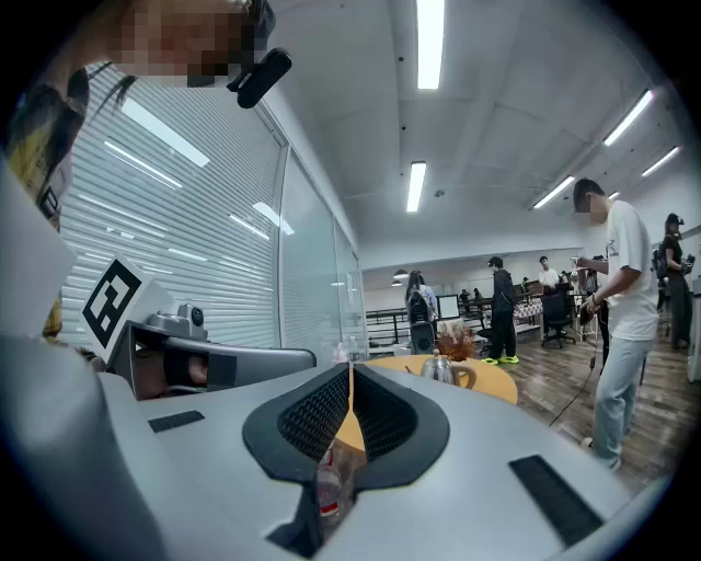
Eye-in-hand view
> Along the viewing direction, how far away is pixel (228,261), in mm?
555 millimetres
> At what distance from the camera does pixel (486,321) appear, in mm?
3043 millimetres
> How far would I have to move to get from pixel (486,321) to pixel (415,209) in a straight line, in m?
2.900 metres
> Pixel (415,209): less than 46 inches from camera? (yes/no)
no
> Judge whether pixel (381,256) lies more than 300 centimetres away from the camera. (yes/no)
yes
